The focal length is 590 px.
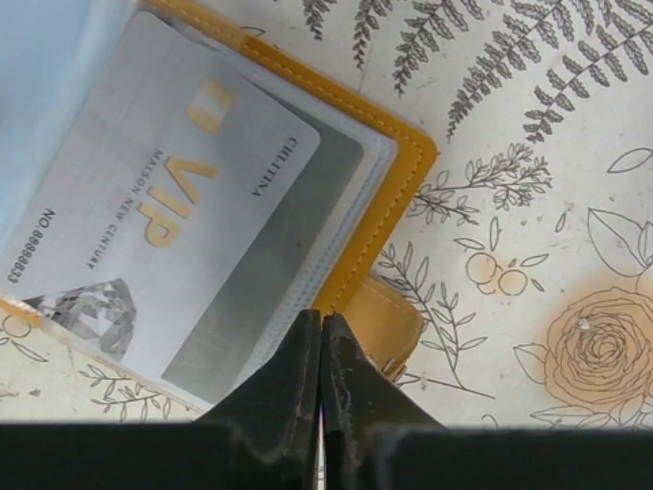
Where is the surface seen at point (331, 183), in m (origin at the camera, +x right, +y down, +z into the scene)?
(0.001, -0.016, 0.156)

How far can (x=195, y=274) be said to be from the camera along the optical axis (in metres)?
0.162

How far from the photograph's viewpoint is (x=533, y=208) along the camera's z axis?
0.166m

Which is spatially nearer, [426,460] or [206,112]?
[426,460]

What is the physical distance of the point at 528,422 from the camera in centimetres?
18.6

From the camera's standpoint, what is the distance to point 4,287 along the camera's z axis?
165 millimetres

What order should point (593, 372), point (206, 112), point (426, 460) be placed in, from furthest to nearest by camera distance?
1. point (593, 372)
2. point (206, 112)
3. point (426, 460)

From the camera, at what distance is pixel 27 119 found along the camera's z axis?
15.4cm

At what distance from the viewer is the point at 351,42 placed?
0.503ft

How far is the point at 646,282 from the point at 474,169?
0.206 feet

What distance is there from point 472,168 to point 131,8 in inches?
3.86

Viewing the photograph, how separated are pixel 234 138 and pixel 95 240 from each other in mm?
47

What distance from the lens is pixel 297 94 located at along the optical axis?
0.152 metres

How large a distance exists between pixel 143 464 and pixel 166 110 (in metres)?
0.129

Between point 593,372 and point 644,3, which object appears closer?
point 644,3

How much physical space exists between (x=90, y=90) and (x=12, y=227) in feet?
0.147

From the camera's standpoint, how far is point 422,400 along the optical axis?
7.23 inches

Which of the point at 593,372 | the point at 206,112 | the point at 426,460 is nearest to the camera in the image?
the point at 426,460

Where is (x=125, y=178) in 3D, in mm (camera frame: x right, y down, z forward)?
(-53, -17, 154)

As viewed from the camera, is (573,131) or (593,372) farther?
(593,372)

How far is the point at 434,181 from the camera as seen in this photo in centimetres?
16.4

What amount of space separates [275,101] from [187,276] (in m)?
0.054

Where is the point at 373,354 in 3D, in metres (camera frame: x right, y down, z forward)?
(0.014, 0.033, 0.178)
